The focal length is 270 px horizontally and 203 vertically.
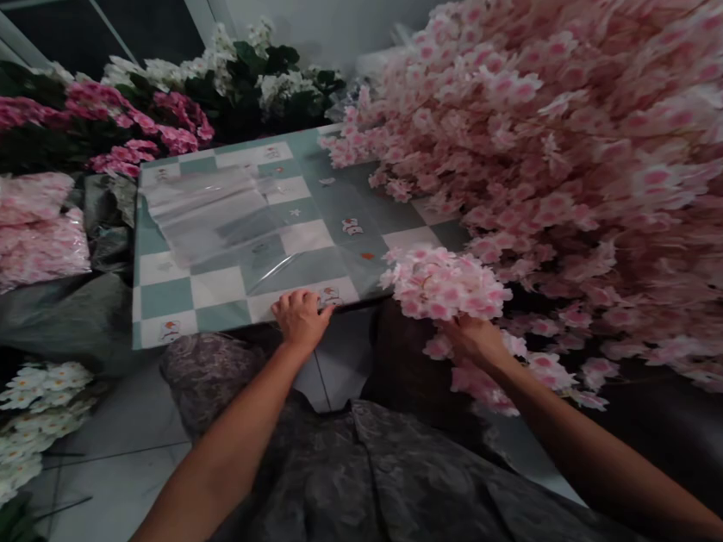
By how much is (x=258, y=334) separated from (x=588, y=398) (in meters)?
0.773

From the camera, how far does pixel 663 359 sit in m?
0.430

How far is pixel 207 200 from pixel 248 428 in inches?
24.61

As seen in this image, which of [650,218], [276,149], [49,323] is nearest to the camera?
[650,218]

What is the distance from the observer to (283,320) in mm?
433

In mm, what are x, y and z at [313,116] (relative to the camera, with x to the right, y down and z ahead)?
(-177, -730, 1012)

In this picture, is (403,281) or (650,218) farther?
(650,218)

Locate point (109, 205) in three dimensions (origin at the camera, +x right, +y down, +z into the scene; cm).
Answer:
(-63.4, -21.9, 62.4)

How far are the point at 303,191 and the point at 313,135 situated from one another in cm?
28.2

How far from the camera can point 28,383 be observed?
0.530m

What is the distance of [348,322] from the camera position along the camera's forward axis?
944 mm

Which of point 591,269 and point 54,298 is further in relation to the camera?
point 54,298

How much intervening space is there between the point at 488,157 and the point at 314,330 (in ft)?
1.740

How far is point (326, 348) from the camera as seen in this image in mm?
879

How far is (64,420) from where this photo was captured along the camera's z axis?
0.611 m

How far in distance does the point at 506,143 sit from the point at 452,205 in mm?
164

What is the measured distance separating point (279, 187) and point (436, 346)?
0.578 m

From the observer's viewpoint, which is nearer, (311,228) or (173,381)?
(173,381)

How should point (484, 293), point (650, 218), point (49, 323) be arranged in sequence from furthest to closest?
point (49, 323) → point (650, 218) → point (484, 293)

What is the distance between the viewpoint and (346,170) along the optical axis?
728 millimetres

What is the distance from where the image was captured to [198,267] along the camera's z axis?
53.2cm

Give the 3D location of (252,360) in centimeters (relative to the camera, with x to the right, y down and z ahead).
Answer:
(-19.9, 21.7, 46.1)

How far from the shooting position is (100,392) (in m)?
0.727
